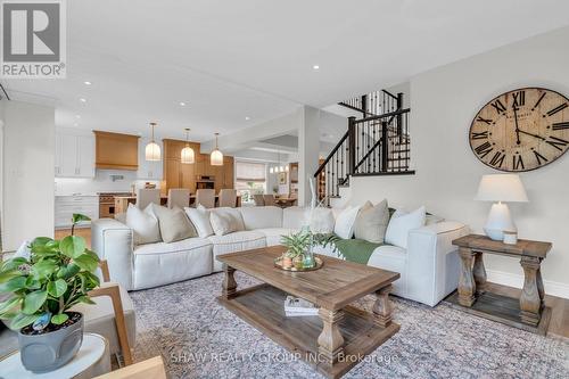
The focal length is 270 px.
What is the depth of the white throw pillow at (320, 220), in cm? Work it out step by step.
Opposite edges: (308, 220), (335, 220)
Actual size: about 21.7 cm
Apparent size = 335 - 308 = 27 px
Depth = focal length * actual size / apparent size = 270 * 21.7 / 27 = 217.0 cm
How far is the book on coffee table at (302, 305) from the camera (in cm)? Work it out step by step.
Opposite edges: (284, 308), (318, 308)
Actual size: about 27.3 cm
Apparent size = 318 - 284 = 34 px
Depth = focal length * actual size / apparent size = 270 * 27.3 / 34 = 216.8 cm
